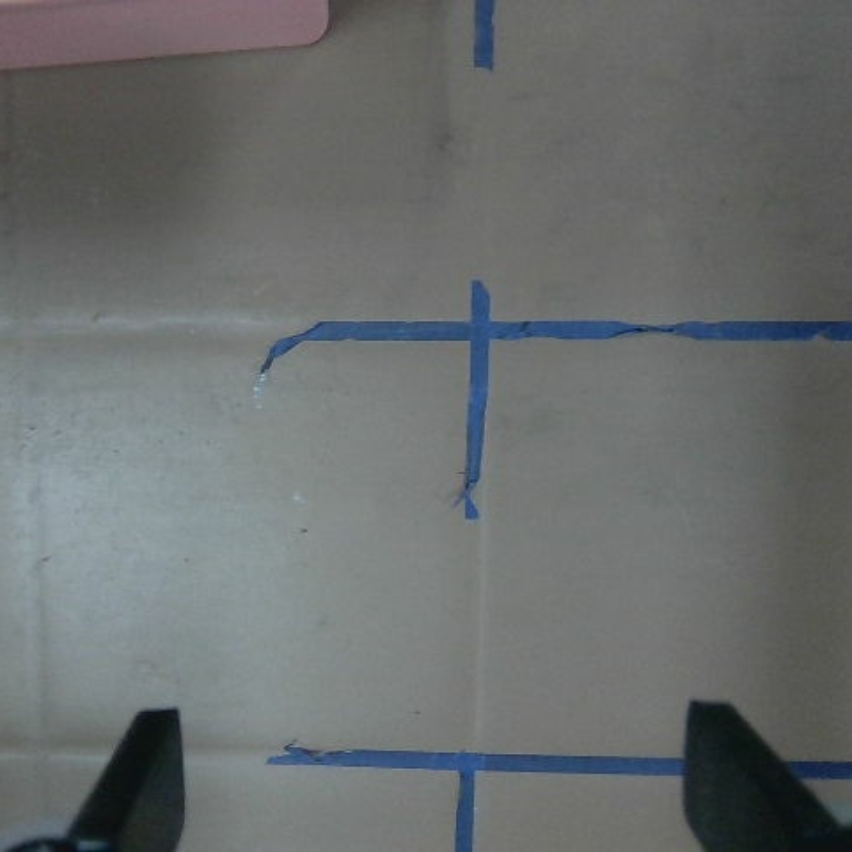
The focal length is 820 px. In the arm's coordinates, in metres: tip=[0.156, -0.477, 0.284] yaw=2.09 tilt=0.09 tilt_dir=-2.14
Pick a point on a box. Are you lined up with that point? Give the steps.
Box: pixel (63, 36)
Where the gripper would land: (417, 521)
Gap right in the picture ≈ -0.158 m
Gap up in the picture ≈ 0.237 m
Picture right, in the arm's axes = (cos(yaw), sin(yaw)) = (cos(2.09), sin(2.09)) = (-0.496, 0.868)
Picture up, in the arm's axes = (-sin(yaw), cos(yaw)) = (-0.868, -0.496)
Move = gap right · picture right + gap up · picture up = -0.158 · (-0.496, 0.868) + 0.237 · (-0.868, -0.496) = (-0.127, -0.255) m
New position = tip + move = (0.156, -0.477) + (-0.127, -0.255) = (0.029, -0.732) m
Distance to move = √((-0.127)² + (-0.255)²) = 0.285 m
Lined up (within 0.02 m)? 0.285 ≥ 0.02, so no
